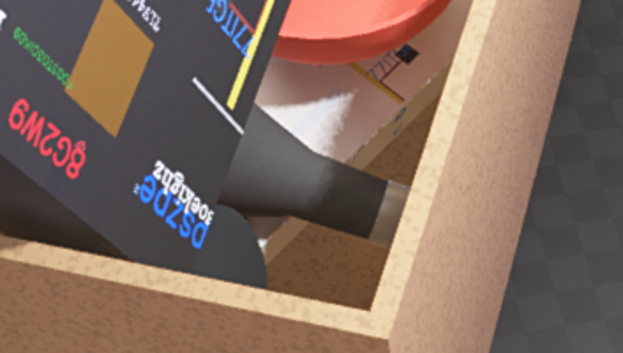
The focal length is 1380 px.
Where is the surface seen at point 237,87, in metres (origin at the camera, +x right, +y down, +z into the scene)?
(-0.030, -0.036, 0.550)

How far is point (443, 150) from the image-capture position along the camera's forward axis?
0.484 metres

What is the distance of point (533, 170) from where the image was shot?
0.741 m

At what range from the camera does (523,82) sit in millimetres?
642

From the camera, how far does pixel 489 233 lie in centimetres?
61.9

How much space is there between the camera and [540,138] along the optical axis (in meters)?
0.748

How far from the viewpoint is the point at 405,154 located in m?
0.766

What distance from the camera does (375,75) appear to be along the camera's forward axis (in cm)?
69.7

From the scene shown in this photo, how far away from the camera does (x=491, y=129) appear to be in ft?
1.878

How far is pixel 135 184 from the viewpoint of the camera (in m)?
0.498
